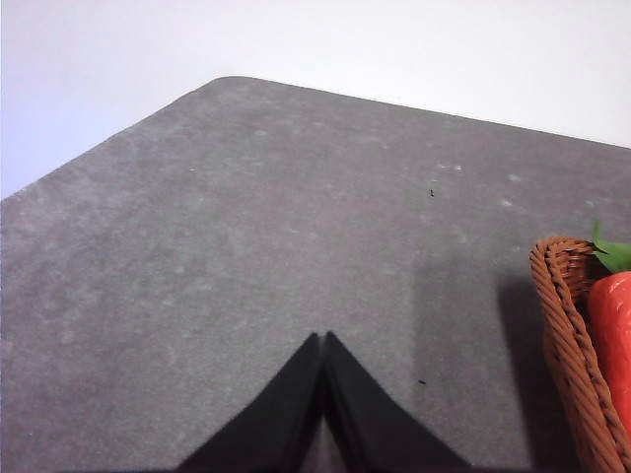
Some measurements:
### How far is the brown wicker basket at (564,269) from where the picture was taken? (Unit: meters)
0.292 meters

